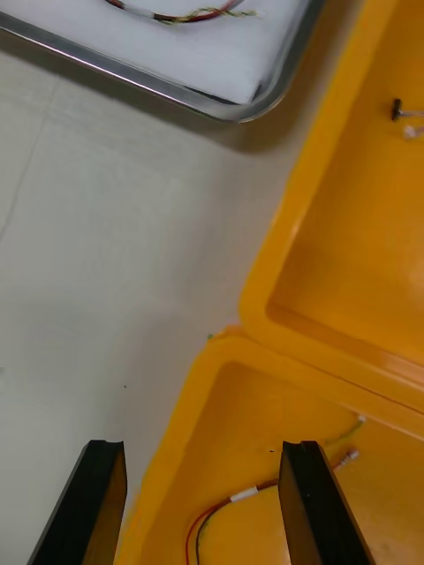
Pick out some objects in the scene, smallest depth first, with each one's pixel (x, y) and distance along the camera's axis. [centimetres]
metal tray: [295, 42]; 24.4 cm
red black wire cable: [208, 13]; 25.8 cm
white foam sheet: [225, 57]; 25.9 cm
yellow plastic bin: [336, 283]; 25.9 cm
yellow plastic bin: [239, 401]; 27.2 cm
red black wire cable: [204, 518]; 28.0 cm

